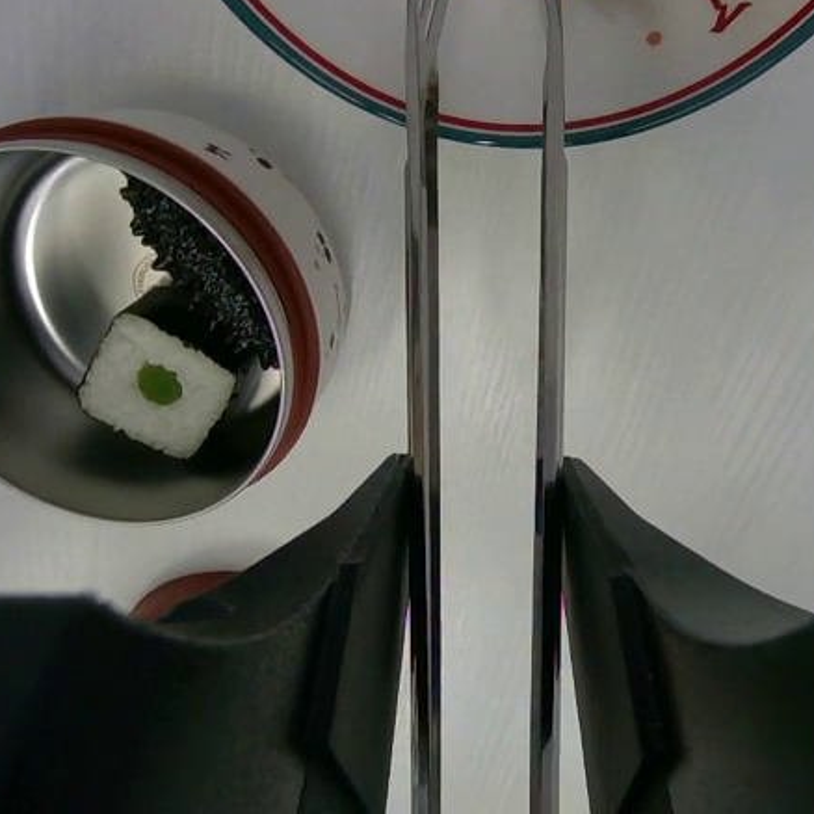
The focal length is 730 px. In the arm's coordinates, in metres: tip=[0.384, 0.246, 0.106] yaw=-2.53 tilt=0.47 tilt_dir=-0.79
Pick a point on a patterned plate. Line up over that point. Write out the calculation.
Patterned plate: pixel (664, 47)
Where the gripper would land: (510, 319)
Offset right in the picture ≈ 0.040 m
Offset up in the picture ≈ 0.081 m
Picture right, in the arm's axes = (cos(yaw), sin(yaw)) = (cos(-2.53), sin(-2.53)) = (-0.819, -0.574)
Picture up, in the arm's axes = (-sin(yaw), cos(yaw)) = (0.574, -0.819)
Move = offset right * picture right + offset up * picture up = 0.040 * (-0.819, -0.574) + 0.081 * (0.574, -0.819) = (0.014, -0.089) m
Target = tip + move = (0.384, 0.246) + (0.014, -0.089) = (0.398, 0.157) m
Distance to move = sqrt(0.014^2 + (-0.089)^2) = 0.090 m
Lined up before the move (within 0.02 m)? 0.090 >= 0.02, so no
